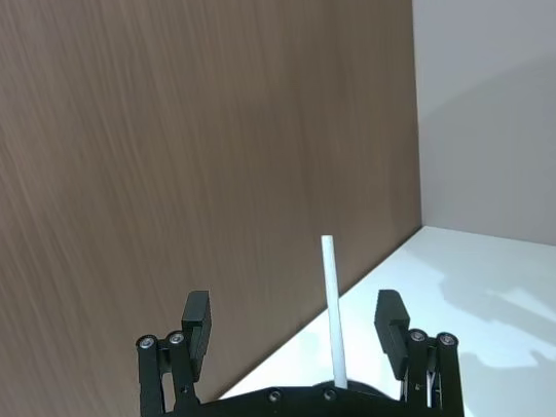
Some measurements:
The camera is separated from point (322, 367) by 42.3 cm.
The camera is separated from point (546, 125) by 55.3 cm.
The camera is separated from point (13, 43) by 25.4 cm.
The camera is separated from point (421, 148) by 68.4 cm.
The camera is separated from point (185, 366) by 13.6 cm.
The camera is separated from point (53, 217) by 28.3 cm.
